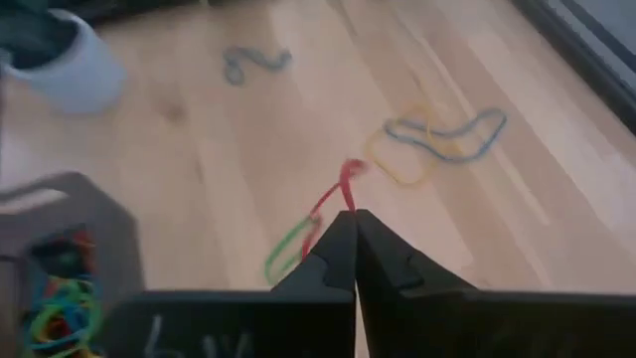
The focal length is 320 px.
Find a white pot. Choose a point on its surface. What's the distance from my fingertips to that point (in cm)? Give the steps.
Where the fingertips would meet: pixel (348, 233), depth ~ 10.9 cm
White pot: pixel (78, 81), depth ~ 36.2 cm
Forward = object depth - fingertip depth = 36.2 - 10.9 = 25.3 cm
Right of the fingertips ~ -28.1 cm
Down from the fingertips ~ -12.8 cm
Straight-line distance = sqrt(forward**2 + right**2 + down**2) = sqrt(25.3**2 + (-28.1)**2 + (-12.8)**2) = 39.9 cm
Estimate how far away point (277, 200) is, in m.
0.349
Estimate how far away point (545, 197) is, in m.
0.339
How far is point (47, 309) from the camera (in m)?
0.285
